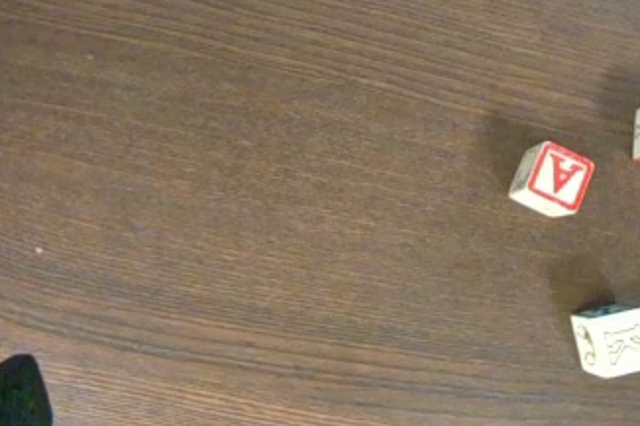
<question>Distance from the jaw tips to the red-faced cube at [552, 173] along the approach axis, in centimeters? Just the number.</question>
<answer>22.8</answer>
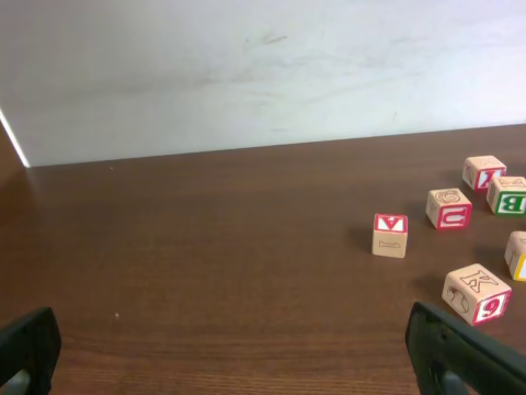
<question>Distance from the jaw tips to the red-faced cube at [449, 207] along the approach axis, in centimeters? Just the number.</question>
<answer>24.6</answer>
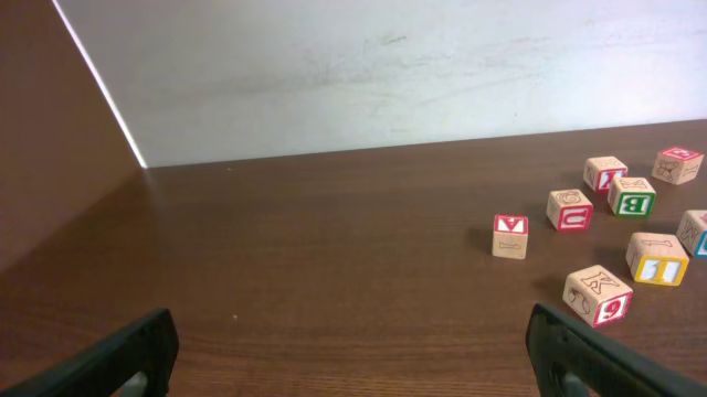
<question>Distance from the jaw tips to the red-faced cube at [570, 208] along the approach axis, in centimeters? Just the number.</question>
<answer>24.5</answer>
